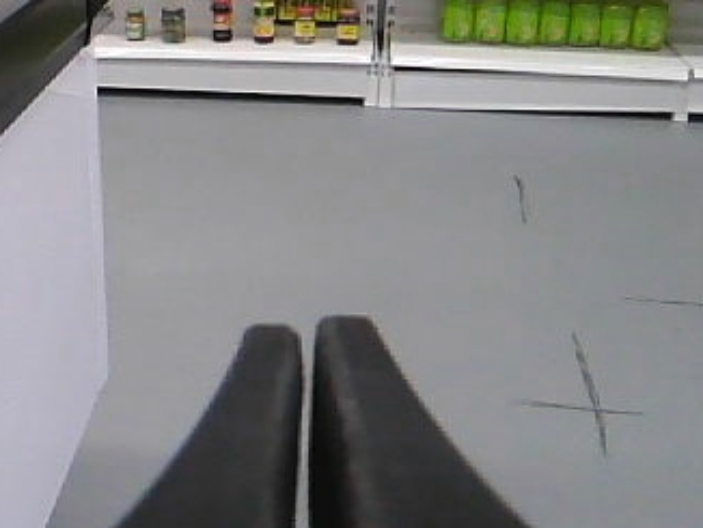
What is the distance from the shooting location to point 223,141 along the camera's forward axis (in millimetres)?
2876

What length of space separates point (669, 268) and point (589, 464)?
74.9 centimetres

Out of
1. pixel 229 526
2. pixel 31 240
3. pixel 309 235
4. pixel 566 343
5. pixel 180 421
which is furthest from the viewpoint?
pixel 309 235

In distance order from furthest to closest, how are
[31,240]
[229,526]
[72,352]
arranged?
[72,352], [31,240], [229,526]

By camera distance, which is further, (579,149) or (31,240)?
(579,149)

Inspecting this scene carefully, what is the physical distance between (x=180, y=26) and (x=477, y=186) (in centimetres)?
110.9

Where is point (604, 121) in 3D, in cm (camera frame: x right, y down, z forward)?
(74.3, -41.8, 313.7)

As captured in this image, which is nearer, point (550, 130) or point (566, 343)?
point (566, 343)

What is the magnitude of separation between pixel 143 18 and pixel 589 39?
1384 millimetres

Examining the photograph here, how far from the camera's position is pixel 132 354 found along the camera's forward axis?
1.885 m

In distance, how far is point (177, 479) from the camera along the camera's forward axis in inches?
3.53

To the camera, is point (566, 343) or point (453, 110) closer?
point (566, 343)

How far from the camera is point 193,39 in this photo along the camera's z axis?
328.4 centimetres

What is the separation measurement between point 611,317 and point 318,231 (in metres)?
0.661

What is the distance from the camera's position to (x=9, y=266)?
0.857 metres

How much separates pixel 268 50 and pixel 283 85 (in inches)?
4.61

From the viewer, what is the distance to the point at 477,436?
5.672 ft

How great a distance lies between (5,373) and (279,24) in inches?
100.09

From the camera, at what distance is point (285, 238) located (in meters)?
2.340

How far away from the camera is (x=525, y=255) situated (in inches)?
91.14

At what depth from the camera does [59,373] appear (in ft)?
3.415

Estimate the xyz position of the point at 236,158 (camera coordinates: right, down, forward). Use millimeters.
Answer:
(-301, -273, 2762)

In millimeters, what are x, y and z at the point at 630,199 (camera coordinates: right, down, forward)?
(678, -159, 2630)
